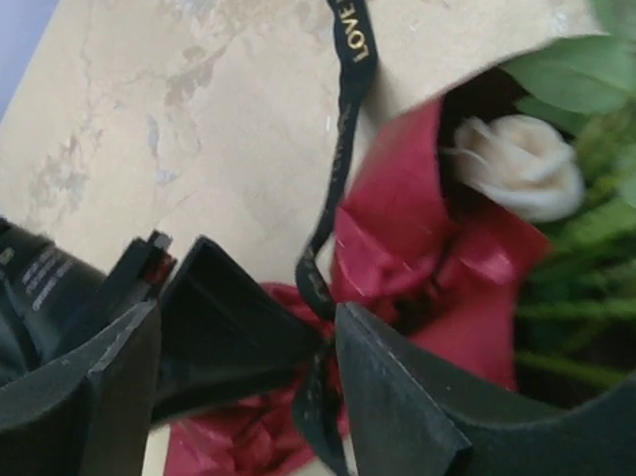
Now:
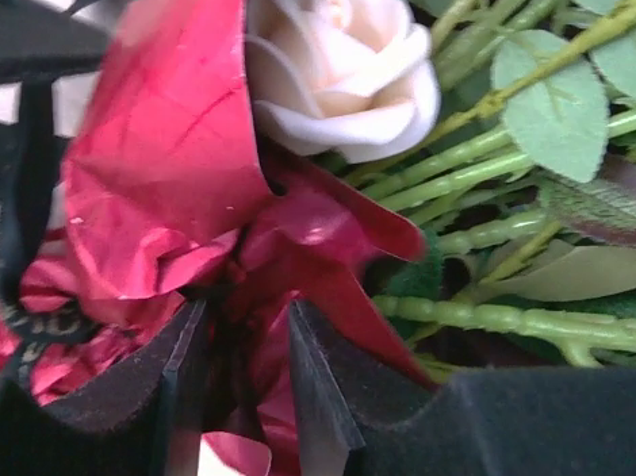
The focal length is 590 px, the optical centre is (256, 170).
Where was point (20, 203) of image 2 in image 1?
moved
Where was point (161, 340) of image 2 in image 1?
on the gripper
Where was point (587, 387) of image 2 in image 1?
on the gripper
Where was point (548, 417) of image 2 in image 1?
on the gripper
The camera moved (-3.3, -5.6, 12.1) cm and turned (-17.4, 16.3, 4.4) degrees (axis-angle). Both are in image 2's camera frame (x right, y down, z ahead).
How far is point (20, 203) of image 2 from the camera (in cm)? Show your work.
Same point in image 1: it moved, so can't triangulate
Estimated depth ≈ 14.8 cm
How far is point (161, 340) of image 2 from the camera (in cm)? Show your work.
Same point in image 1: it moves with the camera, so can't triangulate
Estimated depth ≈ 11.0 cm
